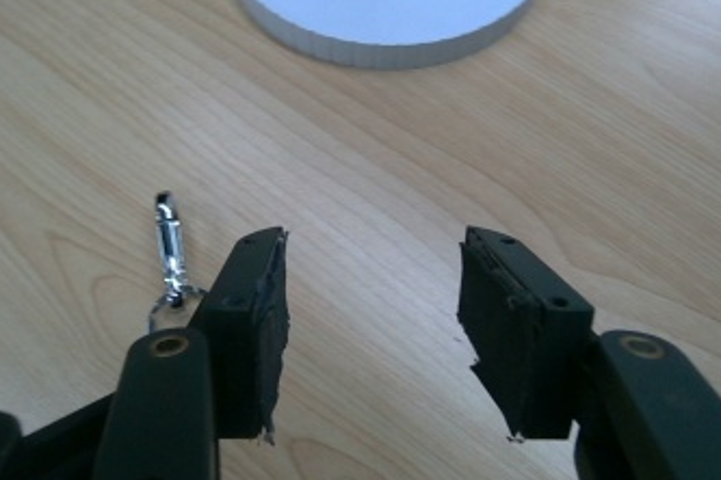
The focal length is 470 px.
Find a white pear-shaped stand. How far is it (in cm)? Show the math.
Location: (360, 22)
Opposite edges: (258, 23), (512, 23)
Size in the image = 512 - 258 = 254 px
Real size ≈ 12.2 cm
Depth = focal length * real size / size in the image = 470 * 12.2 / 254 = 22.6 cm
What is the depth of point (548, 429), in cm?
7.5
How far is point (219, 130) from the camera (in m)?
0.21
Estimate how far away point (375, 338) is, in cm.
17.7
